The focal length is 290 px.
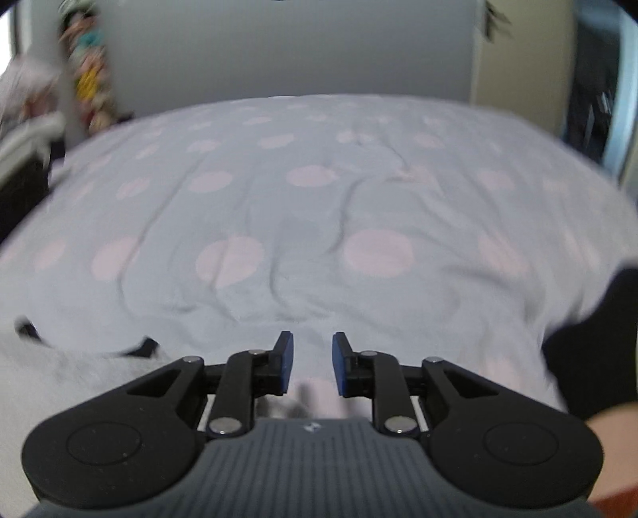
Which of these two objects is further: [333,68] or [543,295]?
[333,68]

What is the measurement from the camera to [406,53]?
1.276 meters

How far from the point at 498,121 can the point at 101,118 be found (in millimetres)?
2138

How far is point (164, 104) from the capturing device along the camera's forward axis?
1.512 metres

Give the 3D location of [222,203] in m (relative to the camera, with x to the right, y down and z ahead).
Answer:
(-0.113, -0.079, 0.351)

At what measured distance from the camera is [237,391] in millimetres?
70

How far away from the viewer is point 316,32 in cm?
124.8

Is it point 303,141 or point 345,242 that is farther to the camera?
point 303,141

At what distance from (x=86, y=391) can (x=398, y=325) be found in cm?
24.5

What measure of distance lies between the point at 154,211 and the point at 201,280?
0.166 metres

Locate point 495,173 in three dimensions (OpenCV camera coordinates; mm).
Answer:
(299, -155, 406)

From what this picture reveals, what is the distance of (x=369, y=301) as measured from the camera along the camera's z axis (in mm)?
233

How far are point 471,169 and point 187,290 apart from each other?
17.34 inches

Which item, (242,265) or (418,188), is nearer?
(242,265)

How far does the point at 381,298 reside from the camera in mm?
234

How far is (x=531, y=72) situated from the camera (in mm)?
1120

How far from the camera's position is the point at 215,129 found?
599mm
